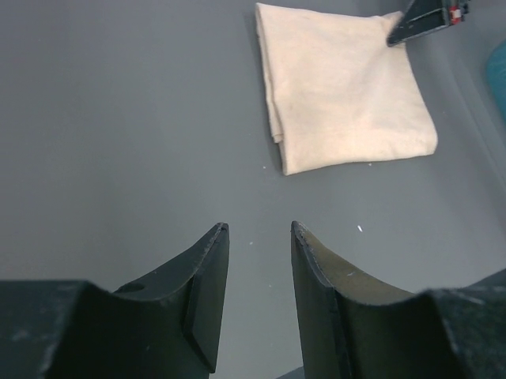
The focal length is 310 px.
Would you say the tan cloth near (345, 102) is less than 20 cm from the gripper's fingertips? No
